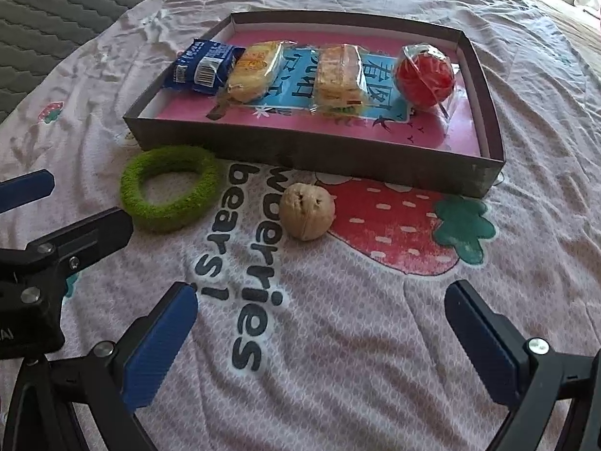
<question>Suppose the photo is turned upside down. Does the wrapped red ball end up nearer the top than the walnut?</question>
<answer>no</answer>
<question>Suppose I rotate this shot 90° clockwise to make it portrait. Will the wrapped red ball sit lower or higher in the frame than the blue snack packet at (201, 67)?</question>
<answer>lower</answer>
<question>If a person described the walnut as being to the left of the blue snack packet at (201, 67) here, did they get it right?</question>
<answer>no</answer>
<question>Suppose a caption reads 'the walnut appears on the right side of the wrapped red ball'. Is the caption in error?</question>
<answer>yes</answer>
